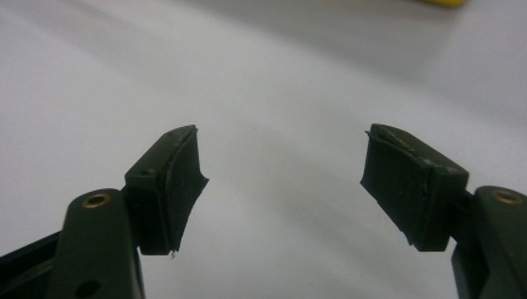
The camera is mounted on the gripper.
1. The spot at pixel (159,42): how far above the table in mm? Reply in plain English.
Its height is 0mm.
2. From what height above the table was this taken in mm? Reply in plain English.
It's 151mm up.
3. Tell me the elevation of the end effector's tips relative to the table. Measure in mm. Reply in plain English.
The drop is 46mm.
